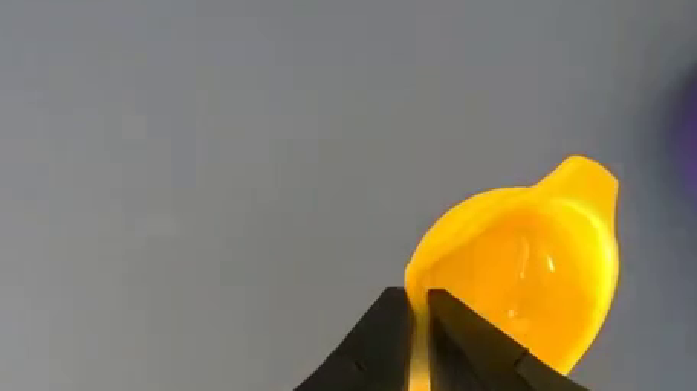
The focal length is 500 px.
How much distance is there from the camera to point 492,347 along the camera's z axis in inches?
2.90

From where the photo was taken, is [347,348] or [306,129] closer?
[347,348]

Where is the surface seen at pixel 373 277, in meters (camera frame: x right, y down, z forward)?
(0.011, 0.035, 0.207)

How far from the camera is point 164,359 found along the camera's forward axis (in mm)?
212

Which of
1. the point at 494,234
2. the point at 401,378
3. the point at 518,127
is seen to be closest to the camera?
the point at 401,378

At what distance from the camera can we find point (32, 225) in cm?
21.6

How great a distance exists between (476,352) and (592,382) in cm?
16.6

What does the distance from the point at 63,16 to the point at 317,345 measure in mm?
174

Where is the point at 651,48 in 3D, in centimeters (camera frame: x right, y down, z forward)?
(12.6, -6.1, 20.1)

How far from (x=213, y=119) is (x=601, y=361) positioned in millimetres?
193

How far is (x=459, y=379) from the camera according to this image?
7.2 cm

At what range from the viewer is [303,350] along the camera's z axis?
20.9 cm

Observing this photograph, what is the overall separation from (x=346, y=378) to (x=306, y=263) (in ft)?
0.475

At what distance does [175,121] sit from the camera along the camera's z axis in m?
0.212

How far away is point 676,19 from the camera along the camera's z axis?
20.1cm

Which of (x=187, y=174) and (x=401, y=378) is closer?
(x=401, y=378)

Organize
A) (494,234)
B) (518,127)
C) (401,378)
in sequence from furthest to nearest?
(518,127) > (494,234) > (401,378)

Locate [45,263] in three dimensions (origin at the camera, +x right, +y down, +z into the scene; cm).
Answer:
(-13.0, 2.9, 21.5)

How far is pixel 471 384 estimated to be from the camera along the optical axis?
0.066m

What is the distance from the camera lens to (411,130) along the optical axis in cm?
20.7

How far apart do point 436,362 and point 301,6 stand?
0.168 metres

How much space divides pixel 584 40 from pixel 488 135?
56 millimetres
